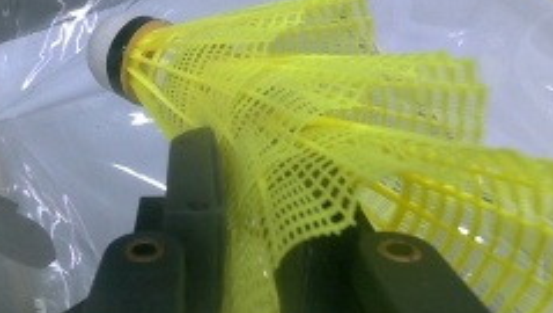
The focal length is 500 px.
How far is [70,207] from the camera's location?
0.823 ft

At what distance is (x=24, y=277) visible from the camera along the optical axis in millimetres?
228

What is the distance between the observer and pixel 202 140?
0.098 metres

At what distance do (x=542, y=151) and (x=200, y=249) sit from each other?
283 mm

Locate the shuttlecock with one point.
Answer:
[352, 114]

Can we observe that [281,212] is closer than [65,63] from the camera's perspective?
Yes

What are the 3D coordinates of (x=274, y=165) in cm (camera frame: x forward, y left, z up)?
(8.9, 0.1, -0.2)

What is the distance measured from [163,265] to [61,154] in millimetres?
227

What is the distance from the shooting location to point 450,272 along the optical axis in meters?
0.071

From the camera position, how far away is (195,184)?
82mm

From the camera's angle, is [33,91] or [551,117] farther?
[551,117]

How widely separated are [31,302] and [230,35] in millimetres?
169

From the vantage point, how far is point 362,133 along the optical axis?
0.322 ft

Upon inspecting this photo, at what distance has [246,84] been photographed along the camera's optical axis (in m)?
0.107

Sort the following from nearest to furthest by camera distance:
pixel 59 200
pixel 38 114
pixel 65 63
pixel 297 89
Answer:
pixel 297 89 → pixel 59 200 → pixel 38 114 → pixel 65 63

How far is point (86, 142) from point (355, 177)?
0.222 m

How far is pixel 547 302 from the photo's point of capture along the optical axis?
0.110 m

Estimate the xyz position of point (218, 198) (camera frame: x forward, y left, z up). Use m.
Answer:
(0.080, 0.009, -0.007)
